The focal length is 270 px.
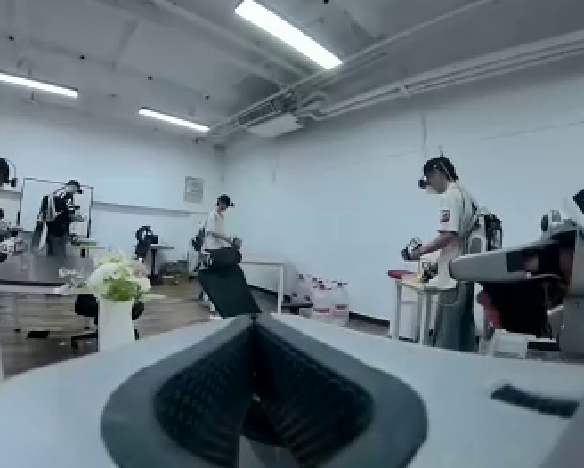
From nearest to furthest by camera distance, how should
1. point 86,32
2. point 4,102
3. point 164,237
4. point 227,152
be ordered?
1. point 86,32
2. point 4,102
3. point 164,237
4. point 227,152

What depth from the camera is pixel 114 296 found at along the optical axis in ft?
1.90

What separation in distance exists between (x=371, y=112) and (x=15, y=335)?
495.0cm

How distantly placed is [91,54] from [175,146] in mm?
2635

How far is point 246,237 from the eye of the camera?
5.29m

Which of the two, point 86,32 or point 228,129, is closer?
point 86,32

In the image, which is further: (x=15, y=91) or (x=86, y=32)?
(x=15, y=91)

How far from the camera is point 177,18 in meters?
2.27

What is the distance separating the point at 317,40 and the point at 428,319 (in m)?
2.61

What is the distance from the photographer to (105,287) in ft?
1.85

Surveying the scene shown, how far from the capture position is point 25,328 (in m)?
1.92

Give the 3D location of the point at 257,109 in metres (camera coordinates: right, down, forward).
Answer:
(-0.530, -2.017, 4.021)

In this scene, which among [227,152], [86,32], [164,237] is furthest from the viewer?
[227,152]

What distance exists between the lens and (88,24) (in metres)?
2.06

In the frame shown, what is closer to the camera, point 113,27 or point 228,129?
point 113,27

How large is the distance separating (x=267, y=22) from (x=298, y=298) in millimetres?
3564

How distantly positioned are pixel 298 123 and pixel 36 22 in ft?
13.37

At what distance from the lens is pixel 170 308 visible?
3.56 metres

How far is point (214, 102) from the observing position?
4.30m

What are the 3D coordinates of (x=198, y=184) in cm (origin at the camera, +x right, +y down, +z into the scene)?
(-206.5, -107.8, 563.7)

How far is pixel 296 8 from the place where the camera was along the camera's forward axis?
7.967 ft

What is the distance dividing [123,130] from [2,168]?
11.849 feet

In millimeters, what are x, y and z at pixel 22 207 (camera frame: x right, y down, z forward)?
(-4377, -243, 3111)
